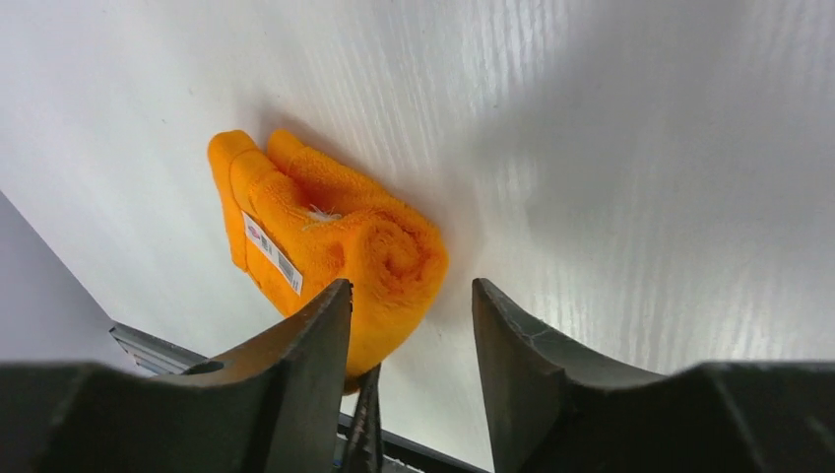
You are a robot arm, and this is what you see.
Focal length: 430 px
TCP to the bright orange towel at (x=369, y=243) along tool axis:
2.3 cm.
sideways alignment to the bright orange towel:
1.6 cm to the left.
